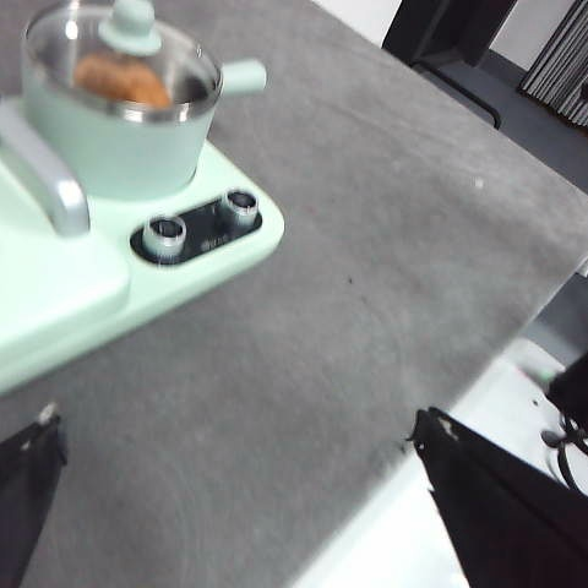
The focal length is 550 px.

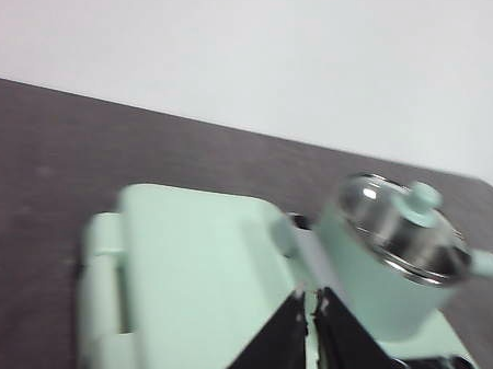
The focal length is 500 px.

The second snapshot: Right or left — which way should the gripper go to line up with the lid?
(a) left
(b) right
b
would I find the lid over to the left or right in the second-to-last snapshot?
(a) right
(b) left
b
